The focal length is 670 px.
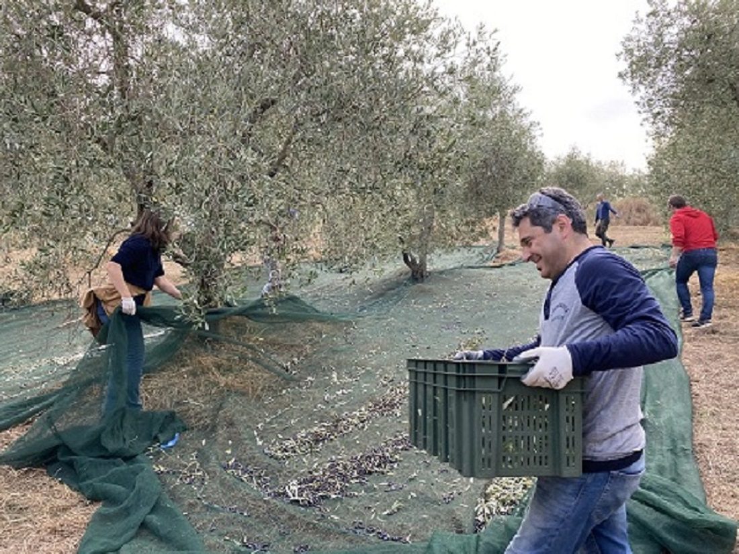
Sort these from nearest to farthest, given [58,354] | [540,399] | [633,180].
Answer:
[540,399] → [58,354] → [633,180]

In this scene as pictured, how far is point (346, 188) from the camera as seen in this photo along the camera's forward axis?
22.6ft

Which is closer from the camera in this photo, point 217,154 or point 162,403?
point 217,154

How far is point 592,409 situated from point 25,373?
792cm

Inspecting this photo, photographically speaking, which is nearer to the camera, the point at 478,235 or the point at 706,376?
the point at 706,376

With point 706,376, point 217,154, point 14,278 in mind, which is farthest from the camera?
point 706,376

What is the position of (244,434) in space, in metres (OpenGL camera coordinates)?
(-1.08, -1.37, -5.78)

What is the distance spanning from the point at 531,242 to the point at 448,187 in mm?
8580

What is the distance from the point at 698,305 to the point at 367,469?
822 centimetres

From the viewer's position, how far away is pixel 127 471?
201 inches

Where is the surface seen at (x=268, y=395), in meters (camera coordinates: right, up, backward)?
(-1.00, -1.16, -6.57)

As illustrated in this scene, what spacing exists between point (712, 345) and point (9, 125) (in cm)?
830

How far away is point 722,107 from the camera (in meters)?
11.2

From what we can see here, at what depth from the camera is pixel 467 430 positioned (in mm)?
2453

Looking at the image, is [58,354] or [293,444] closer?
[293,444]

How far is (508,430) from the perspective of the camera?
2430mm

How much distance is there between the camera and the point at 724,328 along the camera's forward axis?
948 cm

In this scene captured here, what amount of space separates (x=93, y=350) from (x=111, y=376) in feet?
1.33

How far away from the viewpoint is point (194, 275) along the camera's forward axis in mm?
5730

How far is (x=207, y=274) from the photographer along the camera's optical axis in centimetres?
593

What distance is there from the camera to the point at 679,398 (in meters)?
6.21

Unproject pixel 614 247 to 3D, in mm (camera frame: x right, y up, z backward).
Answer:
(7572, 914, -20625)

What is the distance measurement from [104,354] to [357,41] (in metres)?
3.69
